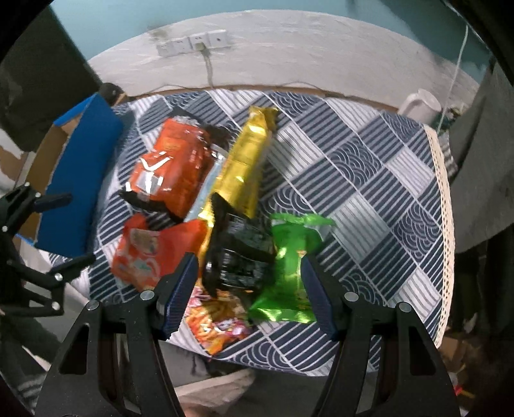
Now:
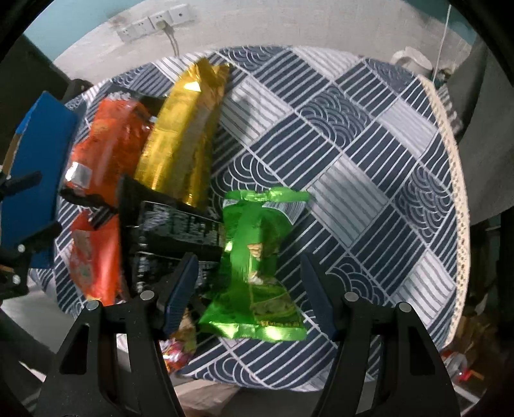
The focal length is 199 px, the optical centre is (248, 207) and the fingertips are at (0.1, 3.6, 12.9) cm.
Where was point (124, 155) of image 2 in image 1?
[189, 172]
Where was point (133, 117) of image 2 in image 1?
[199, 142]
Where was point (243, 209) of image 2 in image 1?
[290, 227]
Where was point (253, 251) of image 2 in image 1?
[301, 254]
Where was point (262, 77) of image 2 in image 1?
[302, 124]
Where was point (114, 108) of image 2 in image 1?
[183, 130]
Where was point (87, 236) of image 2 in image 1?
[155, 235]
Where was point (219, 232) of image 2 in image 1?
[270, 242]
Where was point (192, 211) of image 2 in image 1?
[255, 225]
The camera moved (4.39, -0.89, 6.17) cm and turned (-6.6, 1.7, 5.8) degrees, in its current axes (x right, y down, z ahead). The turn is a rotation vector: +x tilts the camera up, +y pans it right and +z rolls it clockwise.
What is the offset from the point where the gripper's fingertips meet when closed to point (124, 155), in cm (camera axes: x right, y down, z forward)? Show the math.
In image 1: (189, 172)
Lens distortion: too large to triangulate
Depth by eye ≈ 17.5 cm
Right of the camera ≈ -13.2 cm
Down from the camera ≈ -5.5 cm
Offset = (right, down, depth) - fingertips = (-13.2, -5.5, 17.5) - (0.1, 3.6, 12.9) = (-13.3, -9.1, 4.6) cm
Between the fingers? no
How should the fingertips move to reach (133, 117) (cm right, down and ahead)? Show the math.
In image 1: (199, 142)
Lens distortion: too large to triangulate
Depth by eye ≈ 17.3 cm
Right of the camera ≈ -12.5 cm
Down from the camera ≈ -9.8 cm
Offset = (right, down, depth) - fingertips = (-12.5, -9.8, 17.3) - (0.1, 3.6, 12.9) = (-12.6, -13.4, 4.4) cm
Between the fingers? no
